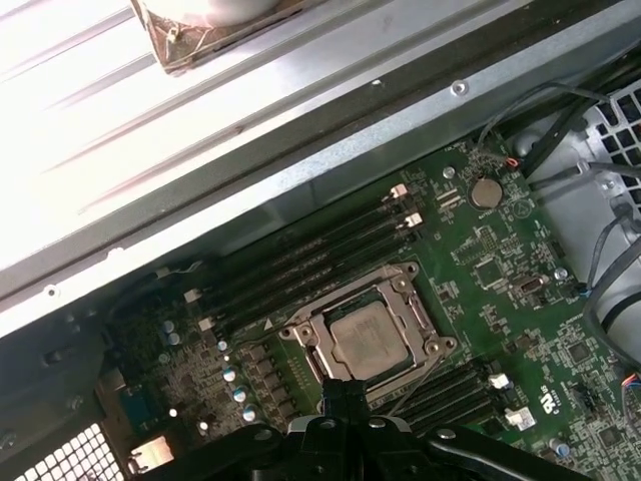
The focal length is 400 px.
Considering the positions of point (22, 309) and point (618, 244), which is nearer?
point (22, 309)

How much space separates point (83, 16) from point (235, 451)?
345 millimetres

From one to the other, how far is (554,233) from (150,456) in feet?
0.990

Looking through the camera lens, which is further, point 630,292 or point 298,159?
point 630,292

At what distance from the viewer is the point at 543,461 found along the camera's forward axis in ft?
0.307

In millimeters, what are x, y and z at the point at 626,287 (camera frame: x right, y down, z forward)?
(215, 29, 274)

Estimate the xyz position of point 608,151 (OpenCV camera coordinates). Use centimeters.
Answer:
(19.9, -6.4, 27.0)

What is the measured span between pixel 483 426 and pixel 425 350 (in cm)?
5.9

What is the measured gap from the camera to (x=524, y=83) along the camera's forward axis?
201mm

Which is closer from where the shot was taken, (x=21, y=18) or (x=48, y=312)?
(x=48, y=312)

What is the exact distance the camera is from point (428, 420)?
0.850ft

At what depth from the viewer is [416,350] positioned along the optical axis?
0.257 m

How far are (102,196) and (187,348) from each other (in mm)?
132

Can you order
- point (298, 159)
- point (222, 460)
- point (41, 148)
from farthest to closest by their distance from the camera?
point (41, 148) > point (298, 159) > point (222, 460)

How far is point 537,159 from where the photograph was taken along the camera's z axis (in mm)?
275

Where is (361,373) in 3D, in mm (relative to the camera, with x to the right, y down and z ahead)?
(28, 83, 256)

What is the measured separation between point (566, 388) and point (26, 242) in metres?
0.397

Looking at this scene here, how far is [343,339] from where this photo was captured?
25.7 cm

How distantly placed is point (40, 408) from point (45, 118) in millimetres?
225

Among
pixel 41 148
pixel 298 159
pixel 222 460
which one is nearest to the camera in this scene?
pixel 222 460

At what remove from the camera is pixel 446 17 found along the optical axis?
29.4cm

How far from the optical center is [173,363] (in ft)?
0.876

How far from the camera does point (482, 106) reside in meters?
0.203
